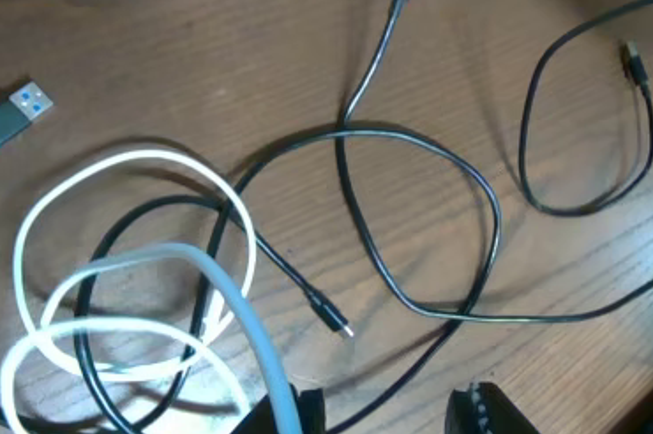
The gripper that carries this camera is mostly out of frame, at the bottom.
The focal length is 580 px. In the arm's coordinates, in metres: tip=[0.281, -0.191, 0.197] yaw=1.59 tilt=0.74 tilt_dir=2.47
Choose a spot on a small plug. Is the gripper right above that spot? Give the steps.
Small plug: pixel (322, 306)
Spot straight below the gripper: (166, 314)
Offset right in the image ≈ 0.079 m
Offset up in the image ≈ 0.002 m
Image right, in the arm's axes = (cos(yaw), sin(yaw)) = (cos(1.59), sin(1.59)) = (-0.019, 1.000)
Image up, in the arm's axes = (-sin(yaw), cos(yaw)) = (-1.000, -0.019)
Move = offset right × image right + offset up × image up = 0.079 × (-0.019, 1.000) + 0.002 × (-1.000, -0.019) = (-0.004, 0.079) m
New position = tip + move = (0.281, -0.191) + (-0.004, 0.079) = (0.277, -0.112) m
Length of the move = √((-0.004)² + 0.079²) = 0.079 m
Lined up (within 0.02 m)? 0.079 ≥ 0.02, so no
